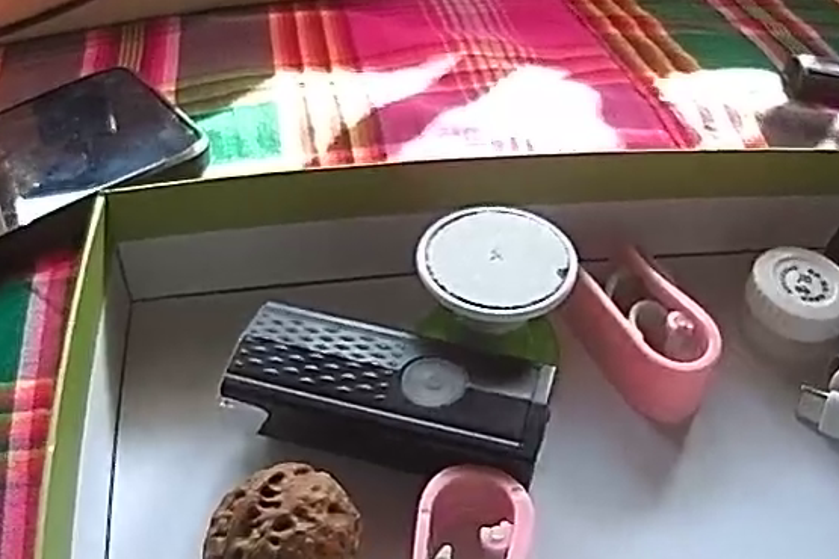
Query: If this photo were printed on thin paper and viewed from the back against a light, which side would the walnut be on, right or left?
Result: right
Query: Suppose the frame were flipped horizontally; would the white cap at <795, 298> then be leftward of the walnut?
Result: yes
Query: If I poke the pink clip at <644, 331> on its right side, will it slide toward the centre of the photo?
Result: yes
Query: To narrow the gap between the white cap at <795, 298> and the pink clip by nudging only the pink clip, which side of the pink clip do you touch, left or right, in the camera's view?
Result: left
